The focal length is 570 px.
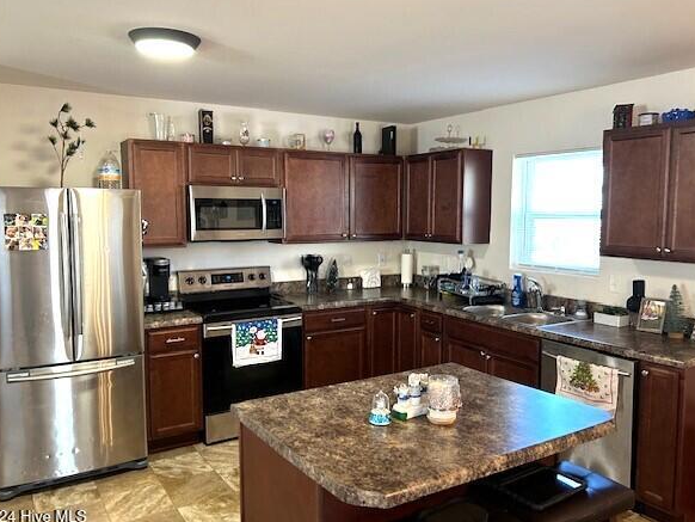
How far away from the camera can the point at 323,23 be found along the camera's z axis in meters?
2.49

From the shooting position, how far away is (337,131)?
5.07 meters

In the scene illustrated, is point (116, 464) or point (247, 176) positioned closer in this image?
point (116, 464)

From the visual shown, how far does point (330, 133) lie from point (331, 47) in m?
2.01

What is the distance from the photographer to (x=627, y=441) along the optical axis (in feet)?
9.88

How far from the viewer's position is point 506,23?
2483 millimetres

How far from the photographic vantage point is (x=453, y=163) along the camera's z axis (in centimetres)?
459

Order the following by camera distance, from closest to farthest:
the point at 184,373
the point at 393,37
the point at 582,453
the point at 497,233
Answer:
1. the point at 393,37
2. the point at 582,453
3. the point at 184,373
4. the point at 497,233

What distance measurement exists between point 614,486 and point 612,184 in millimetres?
1940

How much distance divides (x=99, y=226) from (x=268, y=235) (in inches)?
54.4

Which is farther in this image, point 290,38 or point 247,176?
point 247,176

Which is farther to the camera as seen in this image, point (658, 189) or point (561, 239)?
point (561, 239)

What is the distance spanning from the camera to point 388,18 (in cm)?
243

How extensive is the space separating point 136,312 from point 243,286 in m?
1.20

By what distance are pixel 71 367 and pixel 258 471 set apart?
5.75ft

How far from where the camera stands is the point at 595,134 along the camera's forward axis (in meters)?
3.80

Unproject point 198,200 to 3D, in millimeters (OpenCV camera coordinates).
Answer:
(-1081, -443, 4101)

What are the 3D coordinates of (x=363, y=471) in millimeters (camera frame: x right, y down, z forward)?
(46, 605, 1633)

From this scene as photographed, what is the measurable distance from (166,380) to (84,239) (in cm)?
110

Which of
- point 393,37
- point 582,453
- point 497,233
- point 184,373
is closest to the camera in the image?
point 393,37

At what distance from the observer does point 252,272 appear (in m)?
4.68

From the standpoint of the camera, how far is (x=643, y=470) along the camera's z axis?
299 centimetres

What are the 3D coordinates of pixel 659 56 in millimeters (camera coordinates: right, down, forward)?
(1673, -1094, 3026)
